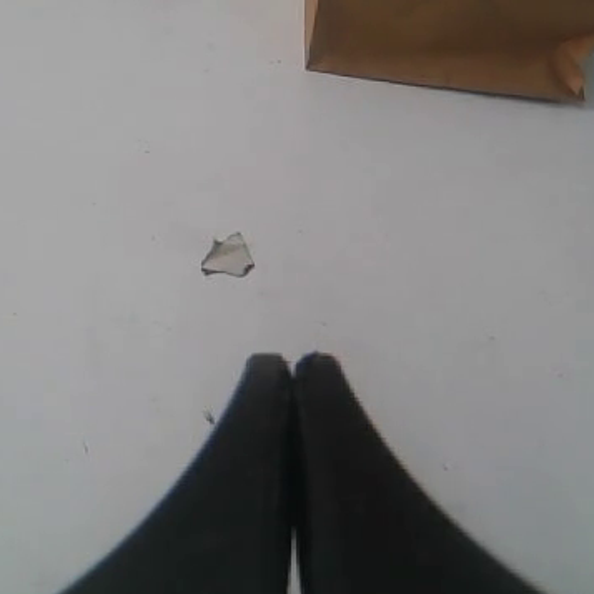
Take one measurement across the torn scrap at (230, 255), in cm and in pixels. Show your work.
Physical size ≈ 1.8 cm
Opposite edges: (207, 255), (250, 255)
Size in the image = 250 - 207 = 43 px
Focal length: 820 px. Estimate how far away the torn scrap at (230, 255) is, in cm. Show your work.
Depth = focal length * physical size / size in the image = 820 * 1.8 / 43 = 34.3 cm
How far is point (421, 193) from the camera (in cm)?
37.4
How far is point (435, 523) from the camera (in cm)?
7.5
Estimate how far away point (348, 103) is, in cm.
40.7
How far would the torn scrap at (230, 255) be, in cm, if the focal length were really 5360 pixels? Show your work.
Depth = focal length * physical size / size in the image = 5360 * 1.8 / 43 = 224.4 cm
